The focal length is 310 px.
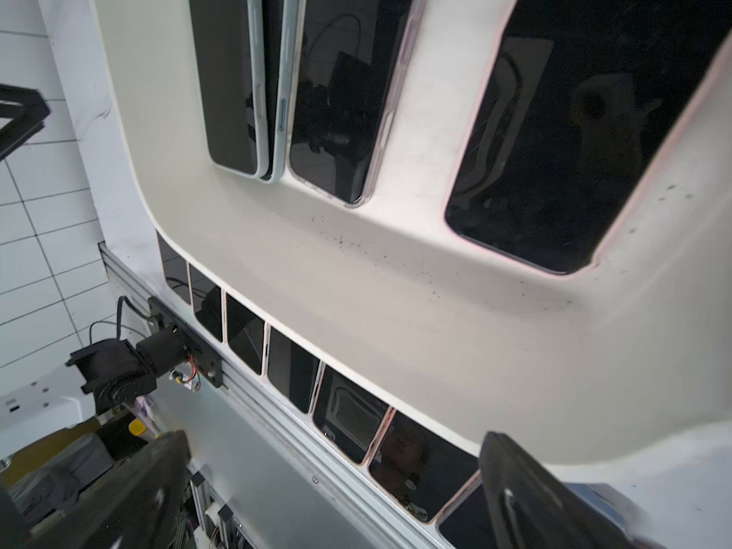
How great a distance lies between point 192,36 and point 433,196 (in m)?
0.221

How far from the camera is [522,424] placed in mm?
146

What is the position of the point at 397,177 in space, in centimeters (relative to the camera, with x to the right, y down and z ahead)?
(1.9, -5.9, 20.3)

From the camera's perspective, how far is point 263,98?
0.722ft

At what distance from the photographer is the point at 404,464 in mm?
285

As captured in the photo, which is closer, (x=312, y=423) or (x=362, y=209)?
(x=362, y=209)

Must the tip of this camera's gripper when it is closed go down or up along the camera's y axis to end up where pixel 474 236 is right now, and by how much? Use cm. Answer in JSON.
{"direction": "up", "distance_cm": 7.1}

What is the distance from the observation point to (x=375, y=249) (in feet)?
0.757

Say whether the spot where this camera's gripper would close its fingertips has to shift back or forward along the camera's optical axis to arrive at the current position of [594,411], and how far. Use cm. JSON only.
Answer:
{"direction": "forward", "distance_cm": 4.0}

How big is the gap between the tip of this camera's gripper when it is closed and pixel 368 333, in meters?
0.103

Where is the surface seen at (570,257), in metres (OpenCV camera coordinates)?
(0.098, -0.008, 0.161)

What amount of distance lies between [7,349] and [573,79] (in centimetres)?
89.1

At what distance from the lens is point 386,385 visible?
0.168 meters

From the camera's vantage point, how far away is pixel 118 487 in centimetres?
6.4

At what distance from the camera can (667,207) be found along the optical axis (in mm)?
144

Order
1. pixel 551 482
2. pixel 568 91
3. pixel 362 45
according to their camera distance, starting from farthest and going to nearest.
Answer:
pixel 362 45, pixel 568 91, pixel 551 482

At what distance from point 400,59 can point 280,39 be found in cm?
8.8

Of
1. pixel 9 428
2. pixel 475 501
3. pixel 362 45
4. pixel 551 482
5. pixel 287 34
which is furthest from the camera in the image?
pixel 9 428

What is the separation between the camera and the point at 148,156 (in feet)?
0.786

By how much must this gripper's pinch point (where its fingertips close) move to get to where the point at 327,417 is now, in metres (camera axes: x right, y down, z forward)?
(-0.035, 0.094, 0.237)

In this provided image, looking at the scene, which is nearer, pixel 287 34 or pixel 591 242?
pixel 591 242

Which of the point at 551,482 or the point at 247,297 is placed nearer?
the point at 551,482

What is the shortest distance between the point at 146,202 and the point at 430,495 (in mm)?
343

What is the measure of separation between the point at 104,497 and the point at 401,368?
140 mm

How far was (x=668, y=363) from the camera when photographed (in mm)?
121

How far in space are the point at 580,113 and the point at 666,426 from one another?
0.113 metres

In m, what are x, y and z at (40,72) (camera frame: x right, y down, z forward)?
(-0.515, -0.298, 0.432)
